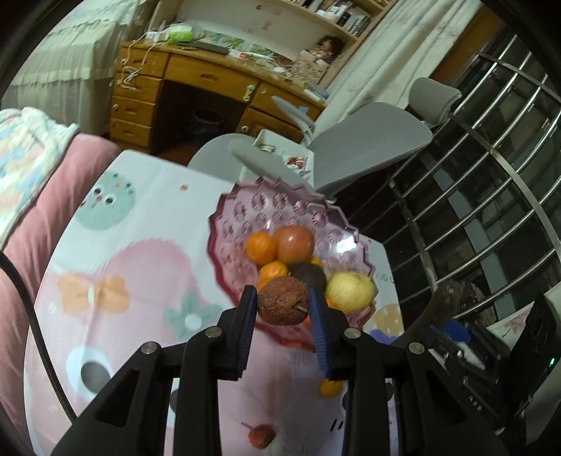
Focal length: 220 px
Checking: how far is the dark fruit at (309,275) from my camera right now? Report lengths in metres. Approx. 0.29m.
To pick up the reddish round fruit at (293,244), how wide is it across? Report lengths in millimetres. Approx. 54mm.
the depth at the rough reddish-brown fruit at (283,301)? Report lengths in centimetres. Approx. 11cm.
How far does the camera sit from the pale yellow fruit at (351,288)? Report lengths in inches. Approx. 10in.
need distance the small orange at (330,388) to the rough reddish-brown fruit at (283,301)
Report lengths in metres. Approx. 0.22m.
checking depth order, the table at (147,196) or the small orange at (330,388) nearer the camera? The small orange.
